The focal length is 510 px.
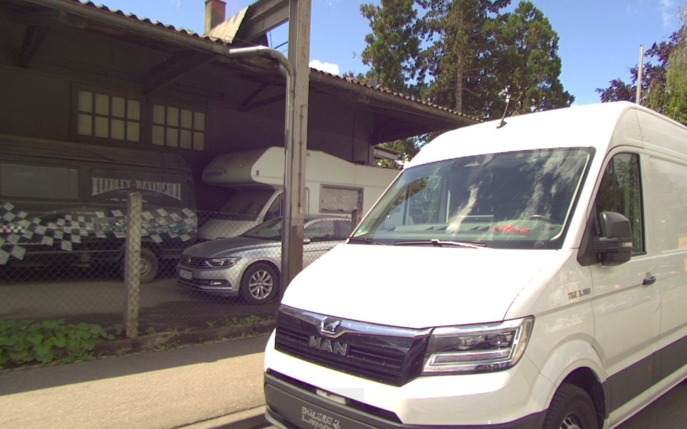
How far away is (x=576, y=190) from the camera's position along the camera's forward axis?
121 inches

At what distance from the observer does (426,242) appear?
322cm

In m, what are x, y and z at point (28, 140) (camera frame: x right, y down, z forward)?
(-5.22, -1.18, 8.47)

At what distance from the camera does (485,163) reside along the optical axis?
145 inches

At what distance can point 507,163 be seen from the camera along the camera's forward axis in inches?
153

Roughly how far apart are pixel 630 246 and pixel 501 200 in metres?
1.31

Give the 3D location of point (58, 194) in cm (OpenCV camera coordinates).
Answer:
(-481, -32, 857)

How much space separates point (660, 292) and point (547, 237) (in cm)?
148

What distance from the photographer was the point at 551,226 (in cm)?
316

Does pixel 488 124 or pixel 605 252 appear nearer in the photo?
pixel 605 252

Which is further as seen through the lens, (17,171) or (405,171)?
(17,171)

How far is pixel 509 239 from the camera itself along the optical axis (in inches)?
114

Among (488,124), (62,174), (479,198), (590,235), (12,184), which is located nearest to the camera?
(590,235)

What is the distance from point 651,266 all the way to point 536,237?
3.66 ft

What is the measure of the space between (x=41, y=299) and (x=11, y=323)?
1.64m

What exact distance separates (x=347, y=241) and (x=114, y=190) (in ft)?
21.5

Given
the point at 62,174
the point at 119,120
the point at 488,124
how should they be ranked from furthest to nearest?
the point at 119,120 > the point at 62,174 > the point at 488,124

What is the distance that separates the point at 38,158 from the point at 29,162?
0.49 feet

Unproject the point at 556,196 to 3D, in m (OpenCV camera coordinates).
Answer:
(1.29, -0.10, 3.06)

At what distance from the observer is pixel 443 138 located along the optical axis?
4.57 metres

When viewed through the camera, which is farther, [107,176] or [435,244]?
[107,176]

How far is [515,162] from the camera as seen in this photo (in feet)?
12.7

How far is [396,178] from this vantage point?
4.53 m
